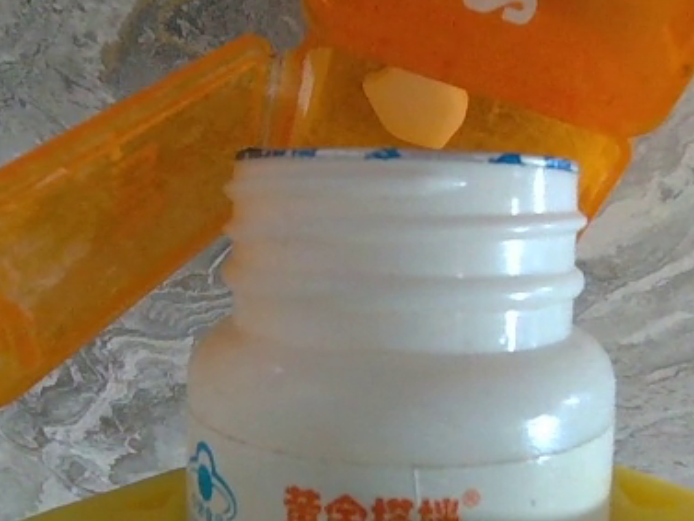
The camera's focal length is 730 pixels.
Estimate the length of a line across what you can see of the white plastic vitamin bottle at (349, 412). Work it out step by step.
Actual size: about 4.1 cm
Opposite edges: (190, 412), (613, 412)
Apparent size = 613 - 190 = 423 px
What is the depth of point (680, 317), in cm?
12.4
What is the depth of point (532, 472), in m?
0.06
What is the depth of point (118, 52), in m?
0.11
